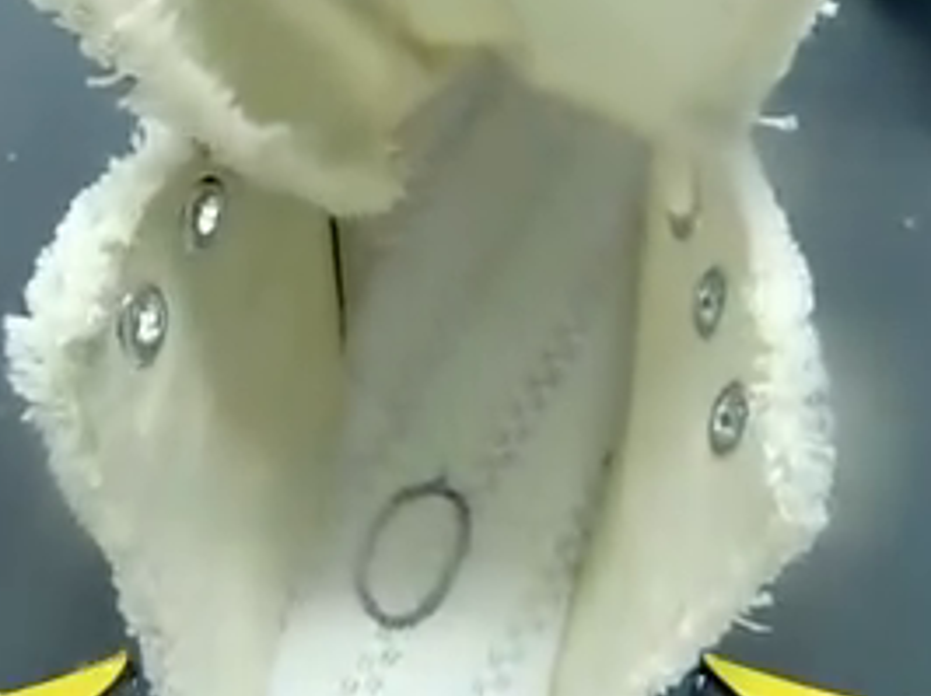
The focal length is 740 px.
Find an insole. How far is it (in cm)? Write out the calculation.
Pixel: (484, 337)
Edge pixels: (325, 500), (583, 550)
Span in pixels = √((583 - 325)² + (550 - 500)²) = 263 px
Physical span ≈ 5.8 cm
Distance = focal length × physical span / span in pixels = 740 × 5.8 / 263 = 16.3 cm
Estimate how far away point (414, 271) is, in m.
0.18
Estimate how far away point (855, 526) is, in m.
0.17
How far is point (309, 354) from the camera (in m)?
0.15
